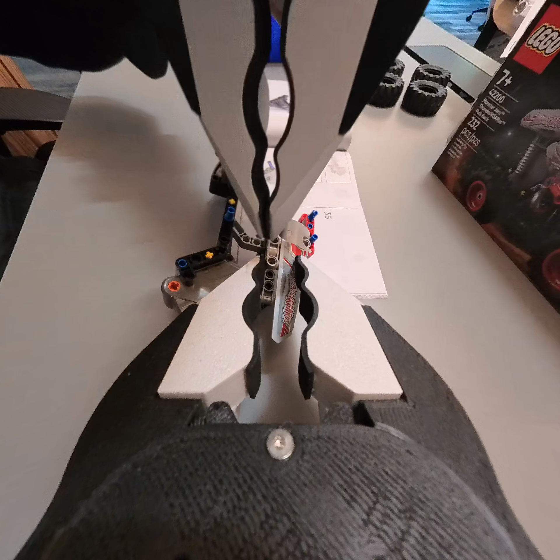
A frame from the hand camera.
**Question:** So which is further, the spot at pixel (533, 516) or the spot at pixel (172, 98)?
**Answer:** the spot at pixel (172, 98)

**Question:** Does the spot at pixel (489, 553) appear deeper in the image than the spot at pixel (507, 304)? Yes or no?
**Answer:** no

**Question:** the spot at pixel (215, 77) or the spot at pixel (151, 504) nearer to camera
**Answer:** the spot at pixel (151, 504)

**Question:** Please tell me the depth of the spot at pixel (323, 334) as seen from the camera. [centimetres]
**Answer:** around 8.1 cm

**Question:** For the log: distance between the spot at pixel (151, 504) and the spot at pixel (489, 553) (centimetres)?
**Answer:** around 5.6 cm

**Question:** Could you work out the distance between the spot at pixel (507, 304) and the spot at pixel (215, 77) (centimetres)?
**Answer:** around 25.5 cm

